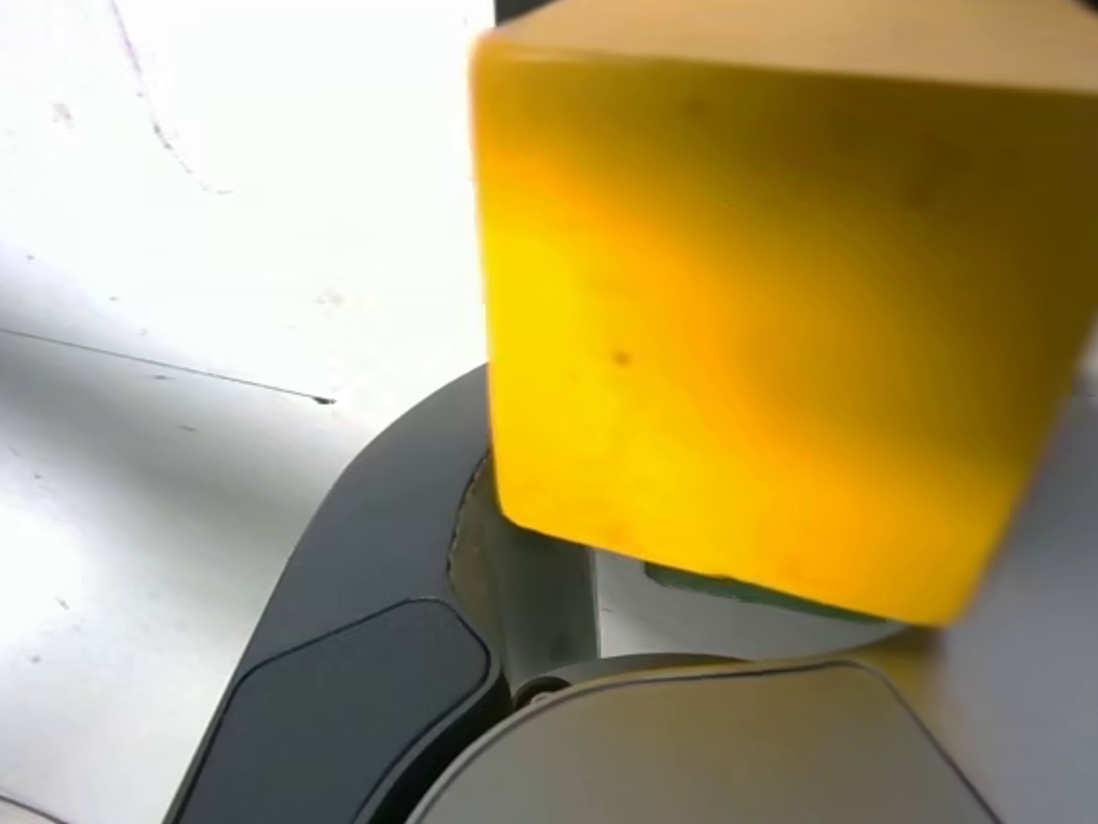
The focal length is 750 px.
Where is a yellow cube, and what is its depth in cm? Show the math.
Position in the image: (806, 224)
Edges: (478, 186), (1087, 334)
Size in the image = sqrt((1087 - 478)^2 + (334 - 186)^2) = 627 px
True size ≈ 3.8 cm
Distance from the camera = focal length * true size / size in the image = 750 * 3.8 / 627 = 4.5 cm
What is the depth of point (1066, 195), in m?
0.040
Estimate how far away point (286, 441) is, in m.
0.199
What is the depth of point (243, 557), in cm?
24.0
